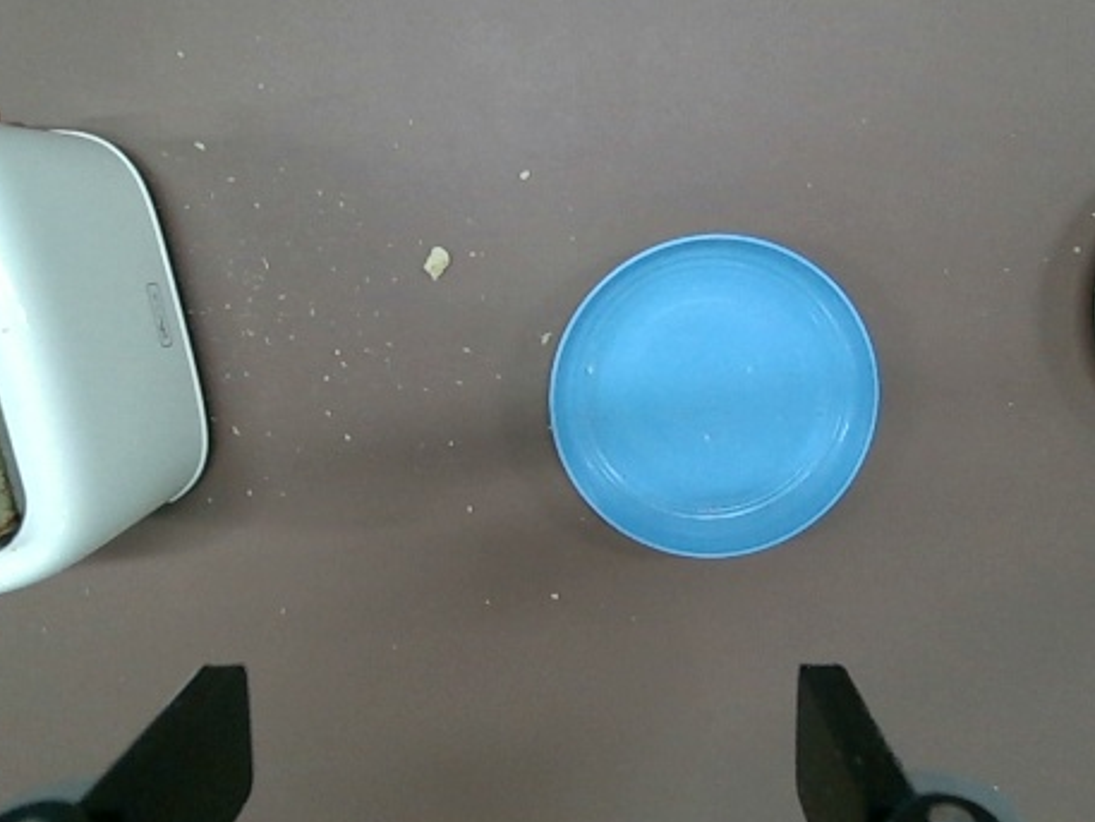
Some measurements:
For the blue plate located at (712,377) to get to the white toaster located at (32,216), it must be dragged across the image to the left.
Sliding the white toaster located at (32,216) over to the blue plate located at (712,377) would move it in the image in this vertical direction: down.
